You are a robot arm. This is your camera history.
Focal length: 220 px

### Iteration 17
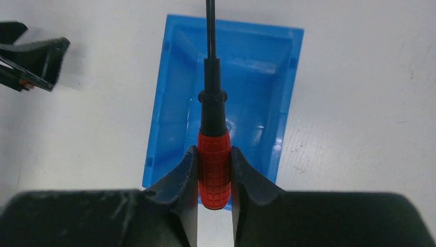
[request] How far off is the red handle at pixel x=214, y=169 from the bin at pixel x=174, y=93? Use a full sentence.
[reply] The 3D distance between the bin at pixel x=174, y=93 and the red handle at pixel x=214, y=169 comes to 7.3 in.
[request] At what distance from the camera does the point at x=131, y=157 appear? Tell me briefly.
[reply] The point at x=131, y=157 sits 15.2 in from the camera.

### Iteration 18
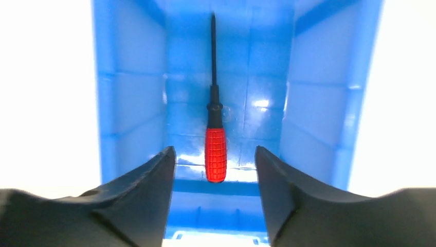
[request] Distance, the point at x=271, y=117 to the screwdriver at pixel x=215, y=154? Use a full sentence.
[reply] The segment joining the point at x=271, y=117 and the screwdriver at pixel x=215, y=154 has a length of 2.8 in.
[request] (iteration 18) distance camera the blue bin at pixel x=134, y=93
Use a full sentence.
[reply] The depth of the blue bin at pixel x=134, y=93 is 6.2 in.
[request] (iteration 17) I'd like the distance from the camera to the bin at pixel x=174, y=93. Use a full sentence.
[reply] The z-distance from the camera to the bin at pixel x=174, y=93 is 11.6 in.
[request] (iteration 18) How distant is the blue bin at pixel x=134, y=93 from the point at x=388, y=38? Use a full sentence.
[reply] The Euclidean distance from the point at x=388, y=38 to the blue bin at pixel x=134, y=93 measures 9.7 in.
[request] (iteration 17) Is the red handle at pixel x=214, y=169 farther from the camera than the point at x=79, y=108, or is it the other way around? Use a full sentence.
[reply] Of the two, the red handle at pixel x=214, y=169 and the point at x=79, y=108, the farther is the point at x=79, y=108.
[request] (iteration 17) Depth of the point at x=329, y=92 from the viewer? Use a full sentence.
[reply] Along the camera's viewing axis, the point at x=329, y=92 is 13.1 in out.
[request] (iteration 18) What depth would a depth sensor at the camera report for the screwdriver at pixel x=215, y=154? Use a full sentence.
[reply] From the look of it, the screwdriver at pixel x=215, y=154 is 8.9 in from the camera.
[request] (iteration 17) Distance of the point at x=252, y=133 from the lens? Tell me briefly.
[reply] The point at x=252, y=133 sits 13.9 in from the camera.
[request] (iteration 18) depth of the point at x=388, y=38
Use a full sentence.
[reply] Looking through the camera, the point at x=388, y=38 is about 8.7 in away.
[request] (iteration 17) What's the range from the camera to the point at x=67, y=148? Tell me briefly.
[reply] The point at x=67, y=148 is at a depth of 15.9 in.
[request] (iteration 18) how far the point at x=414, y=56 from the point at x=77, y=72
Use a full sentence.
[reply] Measured point to point, the point at x=414, y=56 and the point at x=77, y=72 are 13.8 in apart.
